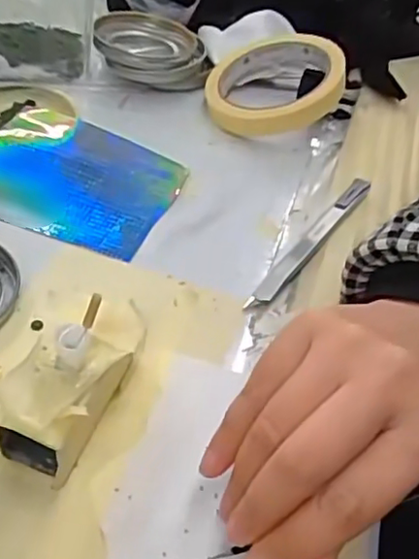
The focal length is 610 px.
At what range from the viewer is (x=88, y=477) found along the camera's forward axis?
0.25m

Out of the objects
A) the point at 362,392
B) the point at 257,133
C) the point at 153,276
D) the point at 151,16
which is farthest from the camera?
the point at 151,16

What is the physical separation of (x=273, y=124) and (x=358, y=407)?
0.934 ft

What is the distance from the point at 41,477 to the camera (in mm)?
241

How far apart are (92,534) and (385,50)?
44.9 centimetres

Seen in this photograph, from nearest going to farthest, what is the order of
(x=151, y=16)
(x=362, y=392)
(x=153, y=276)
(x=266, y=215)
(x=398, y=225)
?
(x=362, y=392) < (x=398, y=225) < (x=153, y=276) < (x=266, y=215) < (x=151, y=16)

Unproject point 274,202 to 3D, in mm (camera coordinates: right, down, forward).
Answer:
(41, -48, 411)

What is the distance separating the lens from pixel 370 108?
0.51 meters

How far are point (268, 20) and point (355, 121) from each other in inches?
4.82

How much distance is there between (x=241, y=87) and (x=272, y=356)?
1.092ft

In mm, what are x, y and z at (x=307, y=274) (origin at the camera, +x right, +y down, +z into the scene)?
(55, -2, 357)

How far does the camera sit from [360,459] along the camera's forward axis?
200 mm

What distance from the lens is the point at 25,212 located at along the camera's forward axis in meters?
0.37

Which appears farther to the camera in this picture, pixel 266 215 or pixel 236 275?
pixel 266 215

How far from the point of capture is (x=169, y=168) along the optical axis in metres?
0.41

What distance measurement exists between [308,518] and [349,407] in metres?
0.04

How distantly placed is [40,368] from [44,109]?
0.25 m

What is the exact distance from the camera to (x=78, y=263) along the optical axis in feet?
1.12

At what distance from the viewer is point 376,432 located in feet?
0.66

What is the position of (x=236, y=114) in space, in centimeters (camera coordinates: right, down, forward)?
(1.7, -11.3, 44.6)

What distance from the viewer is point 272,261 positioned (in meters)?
0.37

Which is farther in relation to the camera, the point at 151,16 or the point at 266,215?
the point at 151,16

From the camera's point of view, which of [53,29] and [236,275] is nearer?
[236,275]
